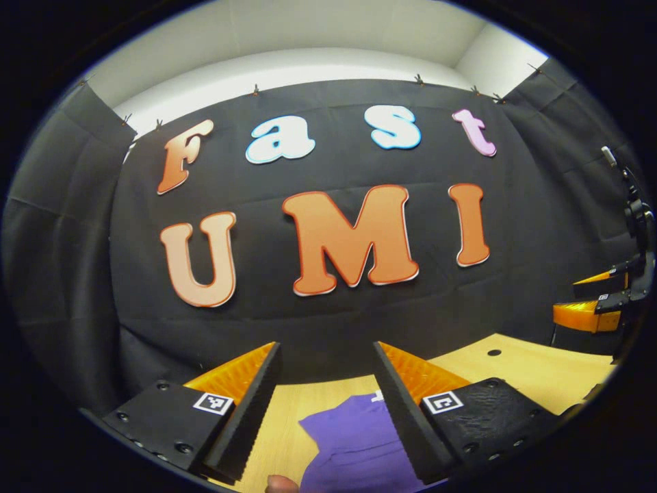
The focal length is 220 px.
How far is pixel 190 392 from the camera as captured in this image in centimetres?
5.4

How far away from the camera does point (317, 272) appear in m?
0.637

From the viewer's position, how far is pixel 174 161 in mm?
704

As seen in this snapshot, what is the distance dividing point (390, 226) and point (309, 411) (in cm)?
71.1

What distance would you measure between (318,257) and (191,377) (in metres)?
0.820

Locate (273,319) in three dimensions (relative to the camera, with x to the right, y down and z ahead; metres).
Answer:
(-0.176, 0.264, 0.650)

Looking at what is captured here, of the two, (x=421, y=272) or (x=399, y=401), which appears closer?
(x=399, y=401)

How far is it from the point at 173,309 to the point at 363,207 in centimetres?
79.5

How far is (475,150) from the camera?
68.2cm

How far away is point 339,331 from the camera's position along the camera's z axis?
2.160 feet

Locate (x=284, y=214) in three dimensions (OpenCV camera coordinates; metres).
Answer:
(-0.136, -0.112, 0.662)

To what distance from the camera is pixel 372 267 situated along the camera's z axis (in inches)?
25.24

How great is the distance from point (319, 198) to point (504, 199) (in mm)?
764

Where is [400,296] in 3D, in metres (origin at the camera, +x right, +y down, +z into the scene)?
(0.232, 0.184, 0.666)

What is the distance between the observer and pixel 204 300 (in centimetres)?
64.2

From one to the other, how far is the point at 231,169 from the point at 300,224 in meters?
0.353

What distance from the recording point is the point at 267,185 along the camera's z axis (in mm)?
669

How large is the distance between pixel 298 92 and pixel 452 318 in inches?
46.70

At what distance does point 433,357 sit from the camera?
0.682 meters

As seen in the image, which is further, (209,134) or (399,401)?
(209,134)
